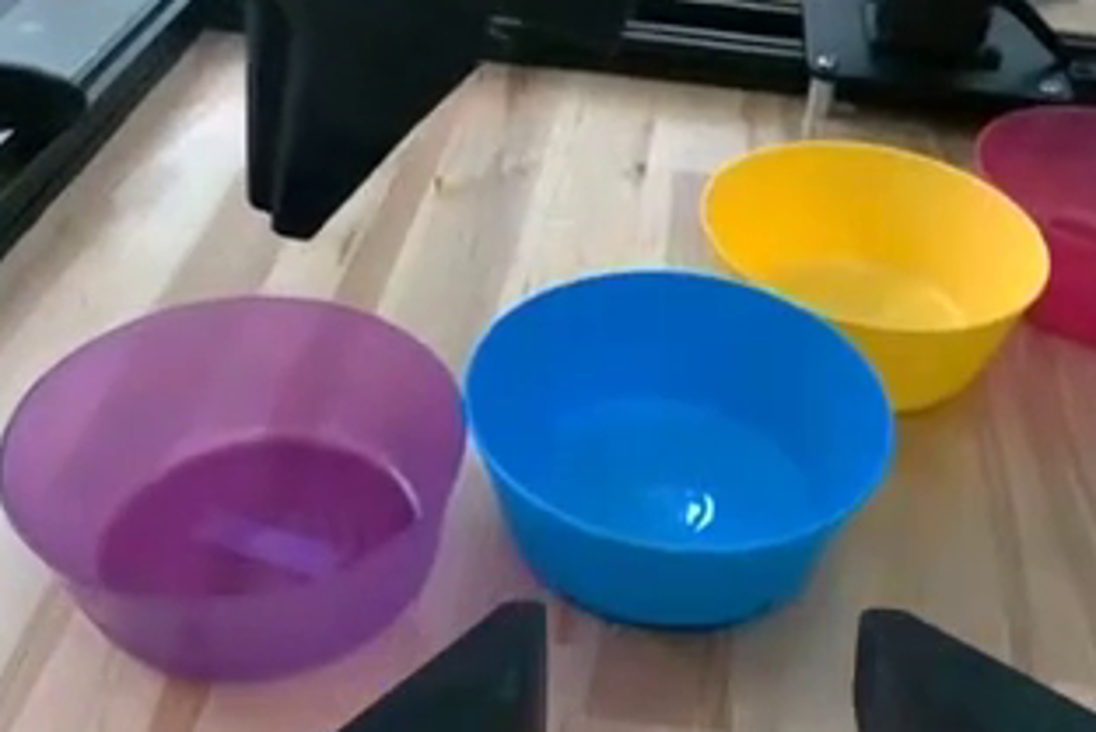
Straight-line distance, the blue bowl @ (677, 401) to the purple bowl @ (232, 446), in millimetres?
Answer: 143 mm
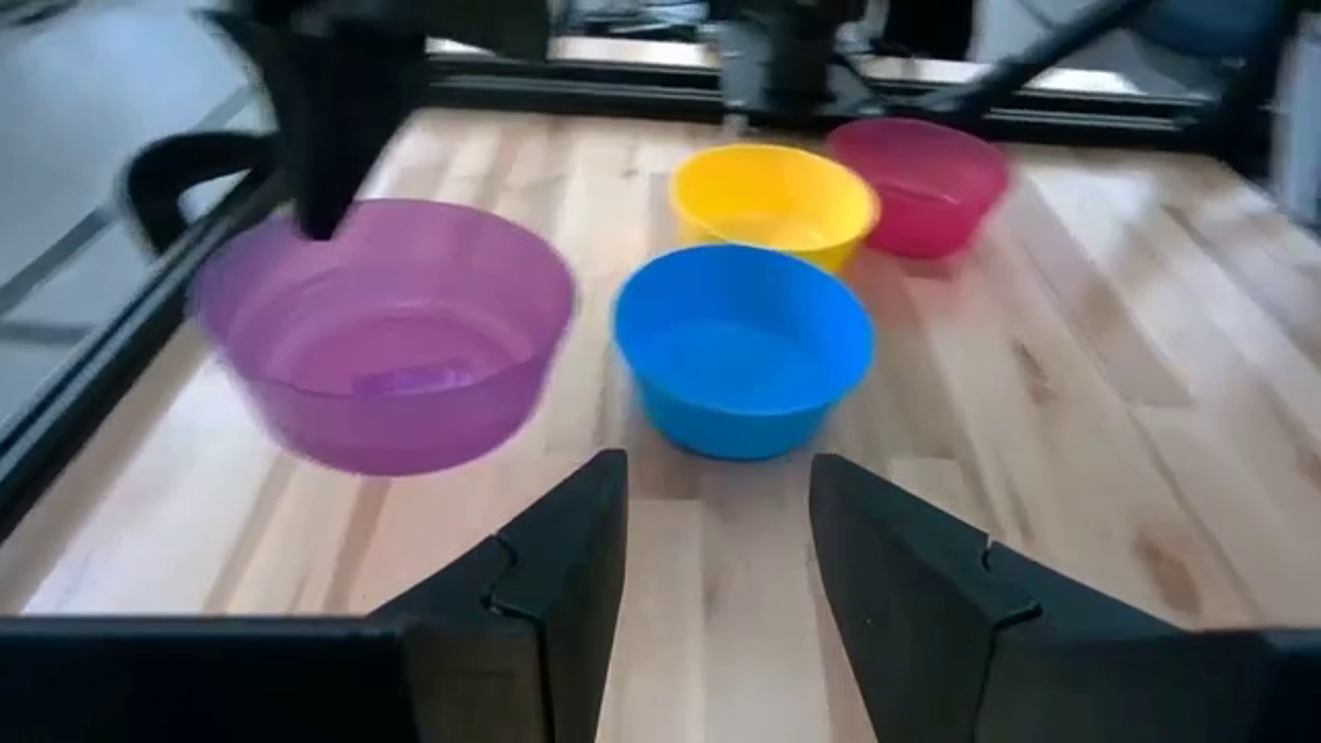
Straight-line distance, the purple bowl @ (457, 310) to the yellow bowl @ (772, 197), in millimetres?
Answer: 227 mm
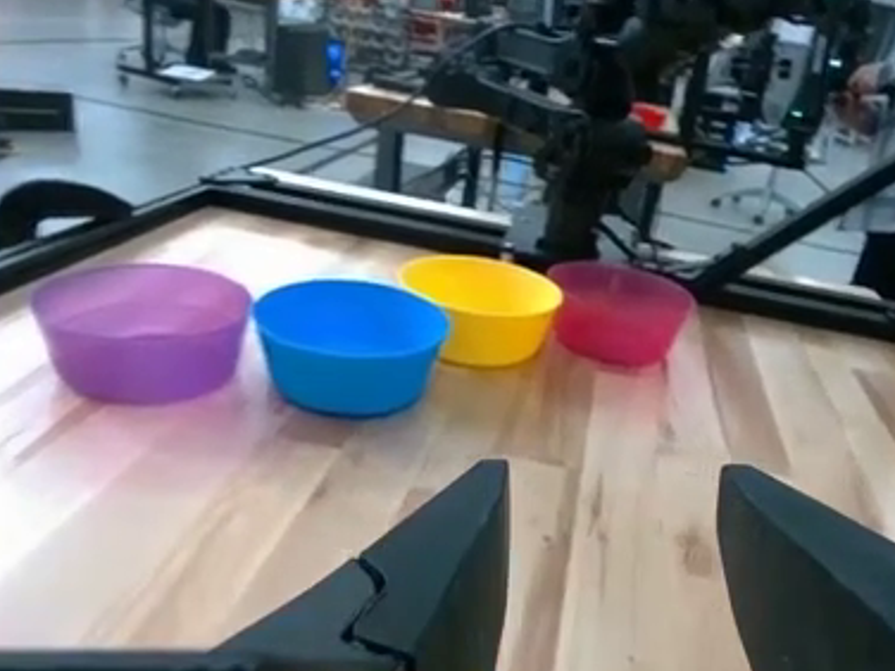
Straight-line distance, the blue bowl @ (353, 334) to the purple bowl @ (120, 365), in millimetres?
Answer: 153 mm
